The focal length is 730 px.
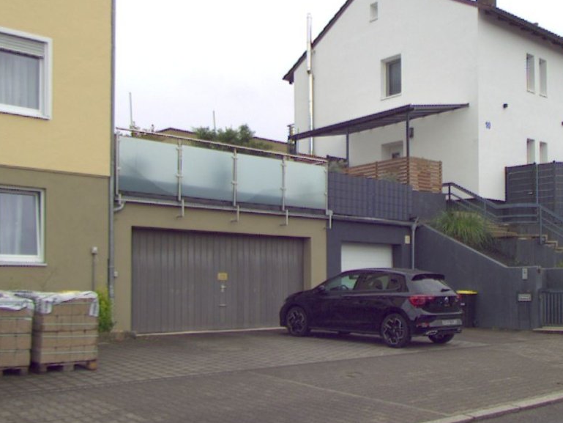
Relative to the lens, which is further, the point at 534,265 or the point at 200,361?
the point at 534,265

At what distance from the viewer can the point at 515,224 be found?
2151cm

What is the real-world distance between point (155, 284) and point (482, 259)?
864cm

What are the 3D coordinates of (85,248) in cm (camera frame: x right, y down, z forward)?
(-375, 70, 1404)

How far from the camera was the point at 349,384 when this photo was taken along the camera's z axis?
357 inches

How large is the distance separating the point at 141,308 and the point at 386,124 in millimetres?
13245

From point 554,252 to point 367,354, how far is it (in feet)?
34.1

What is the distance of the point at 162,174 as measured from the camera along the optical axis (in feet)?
50.3

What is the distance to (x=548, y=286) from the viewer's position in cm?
1747

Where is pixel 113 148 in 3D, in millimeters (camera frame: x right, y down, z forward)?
(-3336, -1182, 14657)

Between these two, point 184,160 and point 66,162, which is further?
point 184,160

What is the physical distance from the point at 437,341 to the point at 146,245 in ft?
20.6

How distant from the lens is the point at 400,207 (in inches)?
803

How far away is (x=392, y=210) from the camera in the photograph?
793 inches

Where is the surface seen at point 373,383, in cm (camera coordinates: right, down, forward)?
(118, 212, 920)

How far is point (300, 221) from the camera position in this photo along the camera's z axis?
1779 centimetres

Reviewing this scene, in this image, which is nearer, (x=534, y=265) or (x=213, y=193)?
(x=213, y=193)

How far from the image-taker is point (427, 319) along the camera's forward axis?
42.4ft

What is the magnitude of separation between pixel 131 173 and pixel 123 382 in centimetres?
660

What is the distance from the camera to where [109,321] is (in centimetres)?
1377

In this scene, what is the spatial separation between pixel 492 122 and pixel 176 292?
1228 cm

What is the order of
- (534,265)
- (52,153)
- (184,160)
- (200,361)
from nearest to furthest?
1. (200,361)
2. (52,153)
3. (184,160)
4. (534,265)

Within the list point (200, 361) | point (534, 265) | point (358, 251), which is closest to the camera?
point (200, 361)
